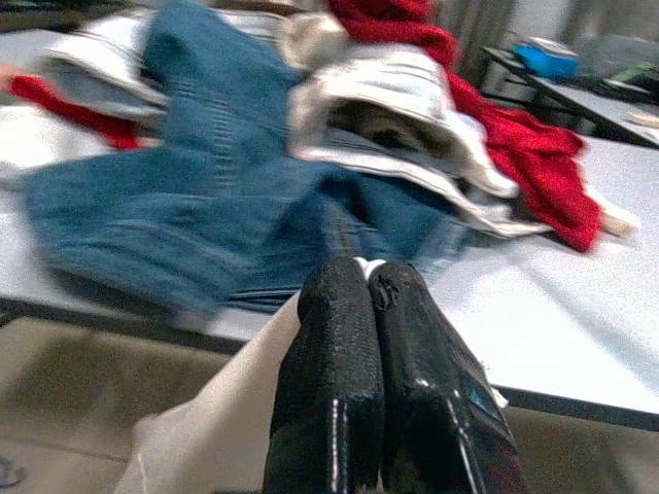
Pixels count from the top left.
What depth would a depth sensor at the camera report for the spot at pixel (620, 258)? Roughly is fine. Tell me briefly. -> Maybe 414mm.
The spot at pixel (509, 320) from the spot at pixel (463, 215), distance? Roughly is fine. Tell me briefly. -> Best guess: 96mm.
Depth to the spot at pixel (463, 215), please. Roughly is fine. Tell me briefly. -> 355mm.
What is the direct line distance between the spot at pixel (74, 80) and the spot at pixel (286, 356)? Roughly is fine. Tell me briefly. -> Close to 351mm.
What is the distance between the camera and the spot at pixel (509, 320)? Roughly is fine. Tell me briefly. -> About 304mm.
